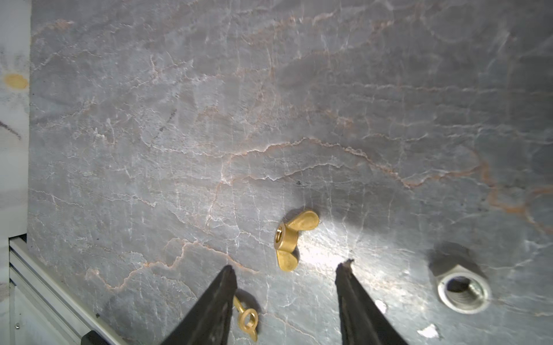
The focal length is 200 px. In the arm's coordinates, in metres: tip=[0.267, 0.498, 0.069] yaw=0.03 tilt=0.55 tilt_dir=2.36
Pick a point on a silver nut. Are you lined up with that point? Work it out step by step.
Silver nut: pixel (463, 286)
Going straight down, the gripper lands at: (309, 233)
Gap right in the image ~ 0.092 m
Gap up in the image ~ -0.018 m
Image right, in the arm's axes = (cos(yaw), sin(yaw)) = (cos(0.03), sin(0.03)) = (1.000, 0.030)
Image up, in the arm's axes = (-sin(yaw), cos(yaw)) = (-0.030, 1.000)
Move = gap right * image right + gap up * image up = 0.092 * (1.000, 0.030) + (-0.018) * (-0.030, 1.000) = (0.093, -0.015) m
Target = tip + move = (0.267, 0.498) + (0.093, -0.015) = (0.360, 0.483) m
Distance to move = sqrt(0.093**2 + (-0.015)**2) = 0.094 m
Lined up (within 0.02 m)? 0.094 >= 0.02, so no
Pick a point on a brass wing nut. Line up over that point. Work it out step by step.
Brass wing nut: pixel (306, 222)
Going straight down, the gripper lands at: (309, 233)
Gap right in the image ~ -0.001 m
Gap up in the image ~ 0.011 m
Image right, in the arm's axes = (cos(yaw), sin(yaw)) = (cos(0.03), sin(0.03)) = (1.000, 0.030)
Image up, in the arm's axes = (-sin(yaw), cos(yaw)) = (-0.030, 1.000)
Move = gap right * image right + gap up * image up = -0.001 * (1.000, 0.030) + 0.011 * (-0.030, 1.000) = (-0.001, 0.011) m
Target = tip + move = (0.267, 0.498) + (-0.001, 0.011) = (0.266, 0.509) m
Distance to move = sqrt((-0.001)**2 + 0.011**2) = 0.011 m
Lined up to begin with (within 0.02 m)? 0.011 < 0.02, so yes
